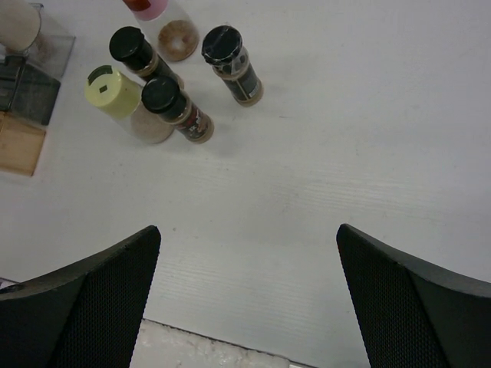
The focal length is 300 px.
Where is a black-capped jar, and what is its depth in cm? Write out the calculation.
Location: (224, 51)
Edge pixels: (218, 75), (248, 57)
Size in pixels = sqrt((248 - 218)^2 + (75 - 57)^2) = 35 px
Actual size: about 3.5 cm
Distance = focal length * actual size / size in pixels = 300 * 3.5 / 35 = 30.0 cm
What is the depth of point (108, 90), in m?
0.31
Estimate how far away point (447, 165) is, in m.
0.32
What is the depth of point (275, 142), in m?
0.36
